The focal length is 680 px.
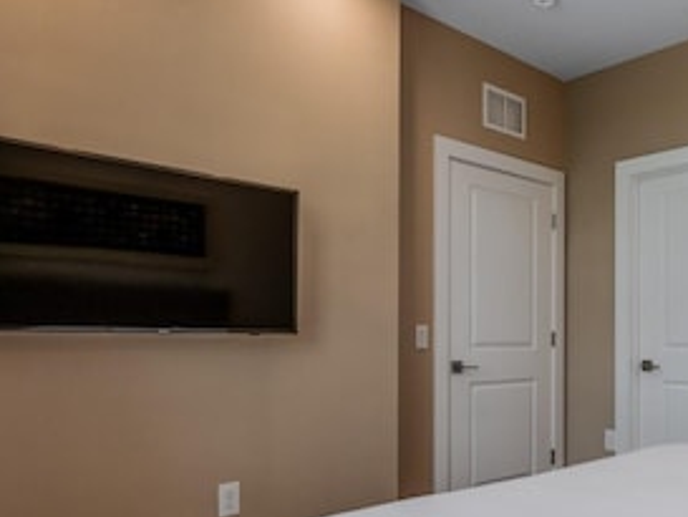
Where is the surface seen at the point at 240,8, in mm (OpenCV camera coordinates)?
(-329, -901, 2782)

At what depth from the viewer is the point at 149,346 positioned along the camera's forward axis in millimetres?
2505

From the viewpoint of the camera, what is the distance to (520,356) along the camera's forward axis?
3.71 meters

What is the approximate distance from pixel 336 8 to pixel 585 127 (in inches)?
69.2

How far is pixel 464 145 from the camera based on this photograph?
3.57 m

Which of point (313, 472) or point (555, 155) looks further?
point (555, 155)

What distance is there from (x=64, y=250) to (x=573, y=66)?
289 centimetres

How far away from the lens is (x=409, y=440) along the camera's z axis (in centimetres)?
325

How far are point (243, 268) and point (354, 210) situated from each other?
0.57 meters

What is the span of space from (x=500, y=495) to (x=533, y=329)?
8.08ft

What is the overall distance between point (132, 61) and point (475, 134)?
5.68 ft

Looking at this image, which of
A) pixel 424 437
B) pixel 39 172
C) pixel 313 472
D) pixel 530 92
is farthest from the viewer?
pixel 530 92

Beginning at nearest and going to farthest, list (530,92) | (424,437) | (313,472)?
1. (313,472)
2. (424,437)
3. (530,92)

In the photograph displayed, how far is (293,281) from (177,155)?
1.91 ft

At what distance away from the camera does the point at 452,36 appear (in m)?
3.60

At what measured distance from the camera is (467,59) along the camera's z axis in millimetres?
3643

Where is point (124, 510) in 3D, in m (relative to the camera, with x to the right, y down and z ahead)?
(-0.68, 0.83, 2.40)

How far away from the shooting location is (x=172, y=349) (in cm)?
254

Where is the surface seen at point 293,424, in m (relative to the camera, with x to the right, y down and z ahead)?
(-0.17, 0.66, 2.74)

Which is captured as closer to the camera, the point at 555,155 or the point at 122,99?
the point at 122,99

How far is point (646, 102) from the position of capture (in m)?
3.61

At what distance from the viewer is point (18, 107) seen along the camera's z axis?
7.80 feet

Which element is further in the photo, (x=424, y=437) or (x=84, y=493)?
(x=424, y=437)
